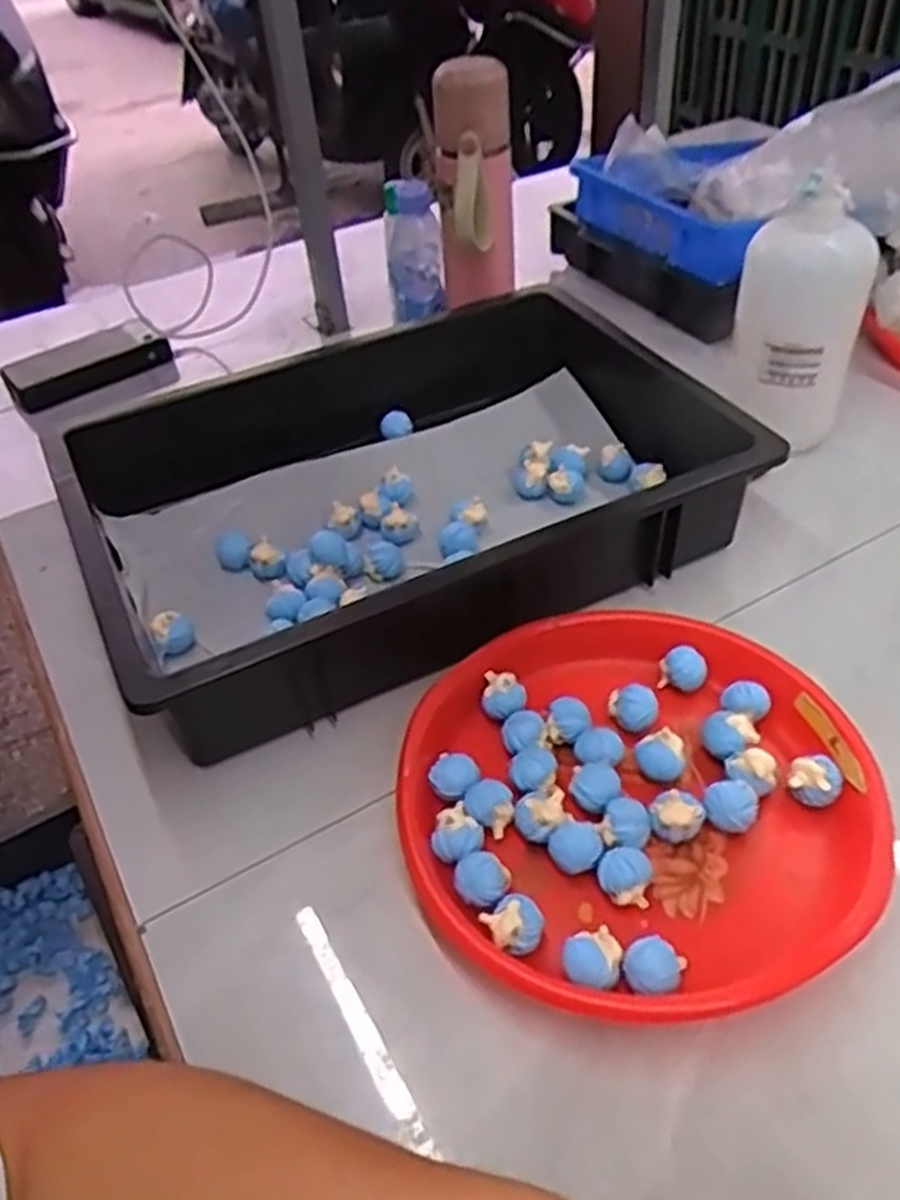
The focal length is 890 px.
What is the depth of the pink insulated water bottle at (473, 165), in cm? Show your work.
Opposite edges: (468, 55), (480, 302)
Real size ≈ 22.0 cm
Apparent size = √((480 - 468)² + (302 - 55)²) = 247 px
Depth = focal length · real size / apparent size = 890 · 22.0 / 247 = 79.3 cm
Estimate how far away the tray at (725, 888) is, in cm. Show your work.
Opposite edges: (394, 816), (893, 816)
Real size ≈ 28.0 cm
Apparent size = 893 - 394 = 499 px
Depth = focal length · real size / apparent size = 890 · 28.0 / 499 = 49.9 cm
